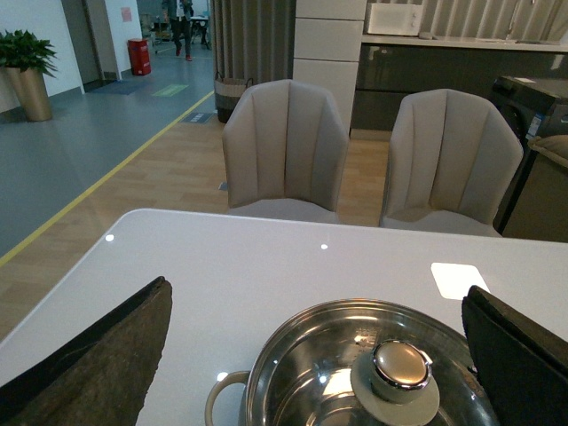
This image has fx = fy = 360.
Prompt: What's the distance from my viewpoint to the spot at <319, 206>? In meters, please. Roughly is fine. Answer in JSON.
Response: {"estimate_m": 1.46}

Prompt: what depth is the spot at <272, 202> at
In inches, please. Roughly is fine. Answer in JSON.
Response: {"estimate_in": 59}

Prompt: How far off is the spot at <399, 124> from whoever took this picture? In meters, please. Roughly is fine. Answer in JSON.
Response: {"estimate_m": 1.23}

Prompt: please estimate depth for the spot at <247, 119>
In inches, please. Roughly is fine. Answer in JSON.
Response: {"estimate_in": 52}

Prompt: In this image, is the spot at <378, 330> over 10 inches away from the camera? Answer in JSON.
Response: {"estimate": true}

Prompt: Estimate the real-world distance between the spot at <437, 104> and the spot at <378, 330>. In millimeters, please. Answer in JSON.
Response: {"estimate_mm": 1086}

